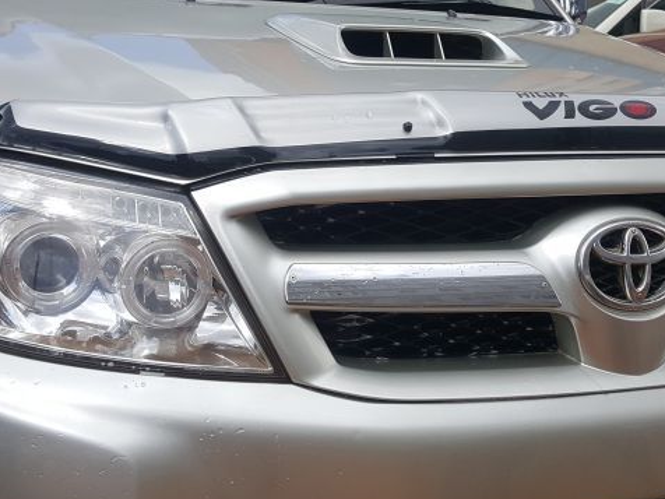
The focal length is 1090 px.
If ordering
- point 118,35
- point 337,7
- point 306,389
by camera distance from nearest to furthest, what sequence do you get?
point 306,389
point 118,35
point 337,7

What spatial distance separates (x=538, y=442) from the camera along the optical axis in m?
1.31

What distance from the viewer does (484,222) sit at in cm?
142

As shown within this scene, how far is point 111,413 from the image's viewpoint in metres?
1.20

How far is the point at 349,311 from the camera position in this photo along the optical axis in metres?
1.29

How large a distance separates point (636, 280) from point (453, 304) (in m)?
0.26

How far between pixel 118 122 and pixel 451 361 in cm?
51

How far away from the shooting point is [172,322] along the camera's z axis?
128cm

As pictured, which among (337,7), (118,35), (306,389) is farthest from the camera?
(337,7)

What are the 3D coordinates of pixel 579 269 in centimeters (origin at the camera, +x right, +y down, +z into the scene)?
(31, 2, 137)

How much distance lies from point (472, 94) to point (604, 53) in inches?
30.9

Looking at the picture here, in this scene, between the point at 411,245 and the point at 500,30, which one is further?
the point at 500,30

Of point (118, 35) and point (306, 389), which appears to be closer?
point (306, 389)

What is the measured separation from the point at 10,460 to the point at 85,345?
0.15 m

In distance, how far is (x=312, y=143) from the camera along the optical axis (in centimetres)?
133

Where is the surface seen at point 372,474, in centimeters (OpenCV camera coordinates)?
(5, 26, 125)

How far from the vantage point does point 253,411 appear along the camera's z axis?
1232mm

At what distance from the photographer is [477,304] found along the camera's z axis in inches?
52.4

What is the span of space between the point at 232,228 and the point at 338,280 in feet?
0.46

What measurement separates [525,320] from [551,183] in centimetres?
18

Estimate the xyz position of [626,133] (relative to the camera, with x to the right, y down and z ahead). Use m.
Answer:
(0.40, -0.16, 1.49)

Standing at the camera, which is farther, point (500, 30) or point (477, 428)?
point (500, 30)

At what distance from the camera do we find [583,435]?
133 cm
